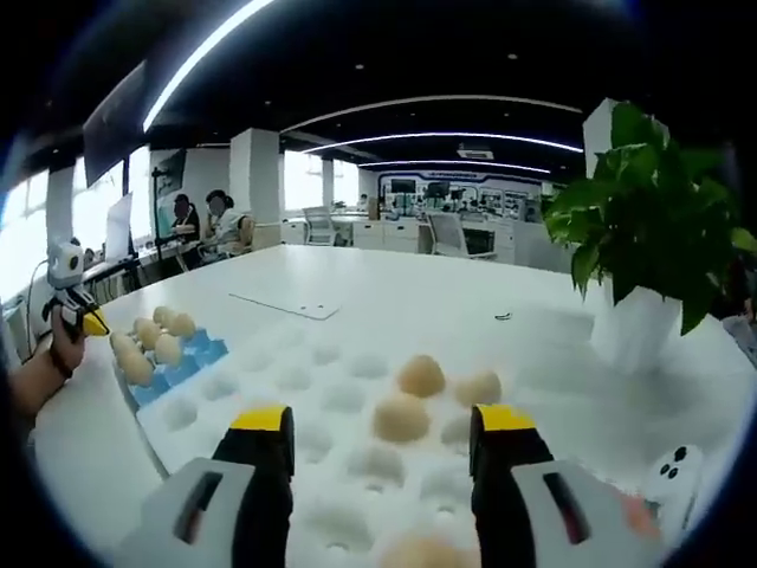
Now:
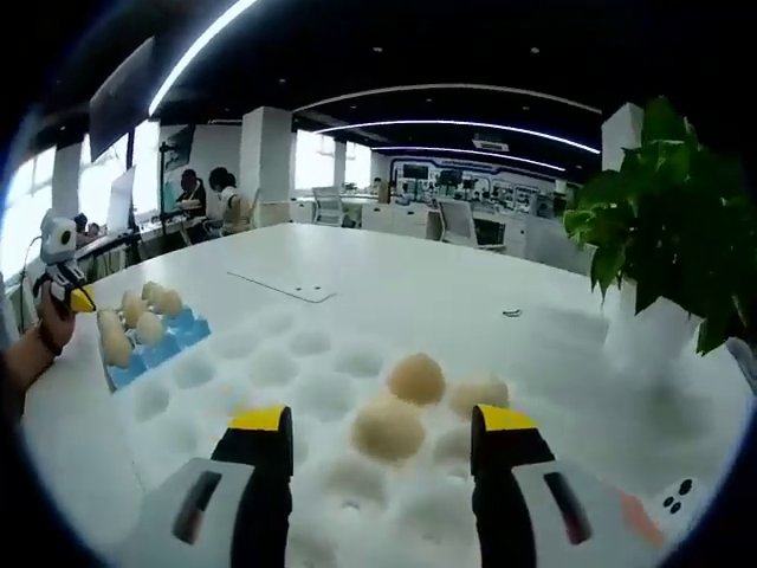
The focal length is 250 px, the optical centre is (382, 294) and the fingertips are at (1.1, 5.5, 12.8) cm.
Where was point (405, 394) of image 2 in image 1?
[412, 390]
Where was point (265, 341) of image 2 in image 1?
[279, 355]
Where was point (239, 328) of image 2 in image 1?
[253, 345]
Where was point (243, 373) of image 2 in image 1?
[264, 384]
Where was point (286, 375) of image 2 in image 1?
[304, 383]
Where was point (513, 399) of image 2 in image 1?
[510, 390]
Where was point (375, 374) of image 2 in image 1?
[383, 376]
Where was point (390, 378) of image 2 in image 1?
[398, 377]
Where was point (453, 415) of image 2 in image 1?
[455, 405]
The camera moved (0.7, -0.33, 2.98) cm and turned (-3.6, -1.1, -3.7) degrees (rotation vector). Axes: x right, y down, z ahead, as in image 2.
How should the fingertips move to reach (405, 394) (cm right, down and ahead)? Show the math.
Same point in image 1: (412, 390)
Lens distortion: small
With the camera's turn undone = (412, 390) rotated by (3.6, 1.1, 3.7) degrees = (411, 374)
Parallax in y = 374 - 394 = -20 px
Pixels from centre = 374 - 294 = 80 px
Depth = (focal length · move down - pixels from centre · move ahead) / parallax = (250 · (-0.33) - 80 · 2.98) / (-20) = (-82.5 - 238.4) / (-20) = -320.9 / (-20) = 16.0 cm
Right of the camera ≈ 1.6 cm
Down from the camera ≈ 6.8 cm
Offset = (right, down, depth) - fingertips = (1.6, 6.8, 16.0) - (1.1, 5.5, 12.8) = (0.5, 1.3, 3.2) cm
If I closed now, would that point be between the fingertips? no
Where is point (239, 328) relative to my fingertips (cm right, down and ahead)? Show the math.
Same point in image 1: (253, 345)
Lens distortion: too large to triangulate
Estimated depth ≈ 23.4 cm
Right of the camera ≈ -15.3 cm
Down from the camera ≈ 3.6 cm
Offset = (right, down, depth) - fingertips = (-15.3, 3.6, 23.4) - (1.1, 5.5, 12.8) = (-16.4, -1.9, 10.6) cm
If I closed now, would that point be between the fingertips? no
